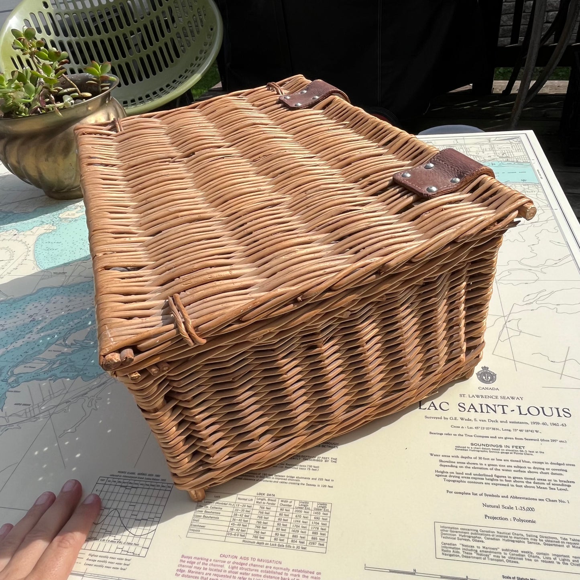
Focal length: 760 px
**Question:** Estimate how far the woven wicker lid at (254,215) lies from the leather strap with rivets at (441,174) in the physical scene. Reply in plain English.
**Answer:** Measured point to point, the leather strap with rivets at (441,174) and the woven wicker lid at (254,215) are 15.0 cm apart.

**Question:** Depth to the leather strap with rivets at (441,174), please. Reply in plain English.
**Answer:** Looking through the camera, the leather strap with rivets at (441,174) is about 59.5 cm away.

